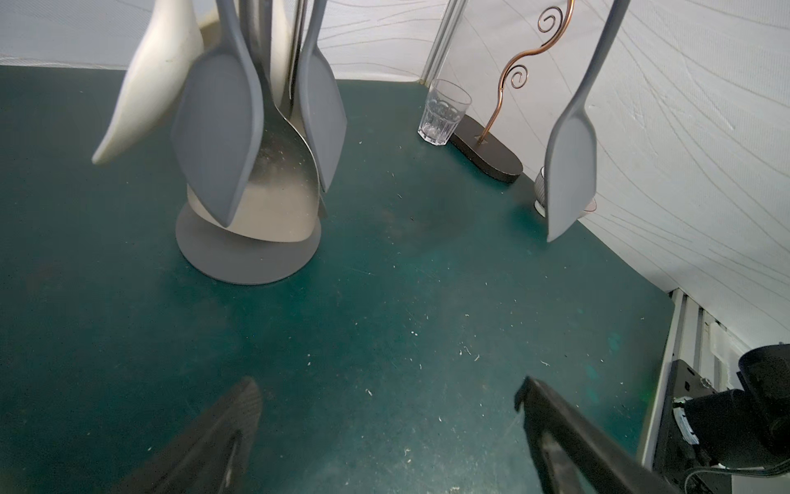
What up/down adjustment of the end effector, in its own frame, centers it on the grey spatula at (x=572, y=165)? The gripper's vertical error to the grey spatula at (x=572, y=165), expressed in its own frame, is 3.6 centimetres up.
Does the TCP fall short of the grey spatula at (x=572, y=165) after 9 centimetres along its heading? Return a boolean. True
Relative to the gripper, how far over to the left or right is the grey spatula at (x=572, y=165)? 14.7 centimetres right to line up with the grey spatula at (x=572, y=165).
